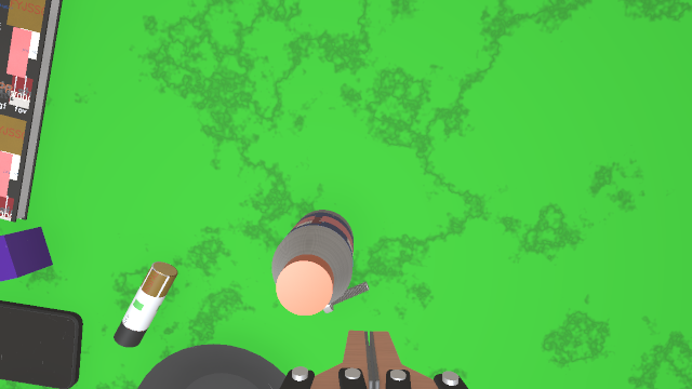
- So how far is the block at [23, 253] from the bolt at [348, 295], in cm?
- Close to 25.7 cm.
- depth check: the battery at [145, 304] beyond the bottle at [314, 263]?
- yes
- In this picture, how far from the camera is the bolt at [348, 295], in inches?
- About 12.0 in.
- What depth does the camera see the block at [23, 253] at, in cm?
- 29.4 cm or so.
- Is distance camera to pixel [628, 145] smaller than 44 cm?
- yes
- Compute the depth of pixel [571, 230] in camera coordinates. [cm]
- Depth: 30.4 cm.
